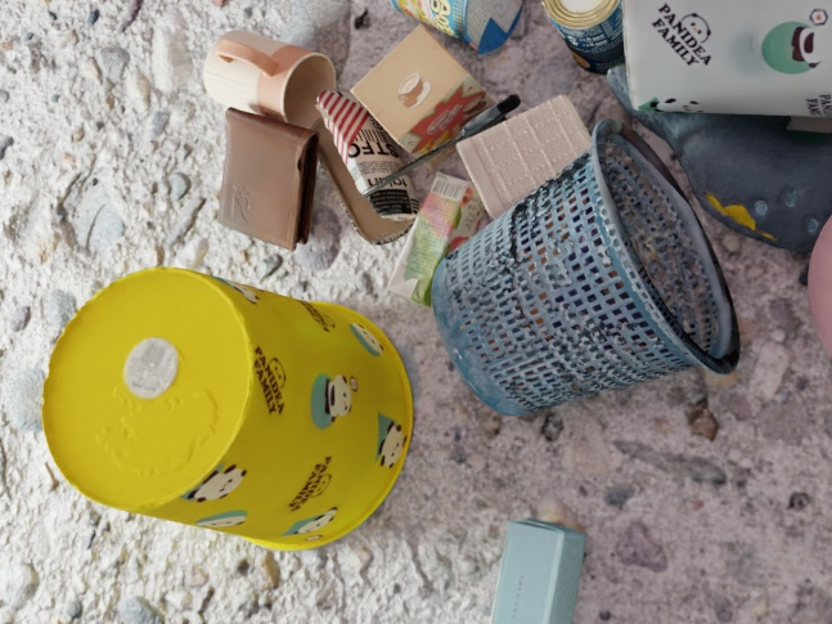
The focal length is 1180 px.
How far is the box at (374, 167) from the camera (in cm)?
114.9
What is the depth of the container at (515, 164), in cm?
107.7
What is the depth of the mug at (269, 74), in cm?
117.7
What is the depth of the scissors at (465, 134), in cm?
108.5
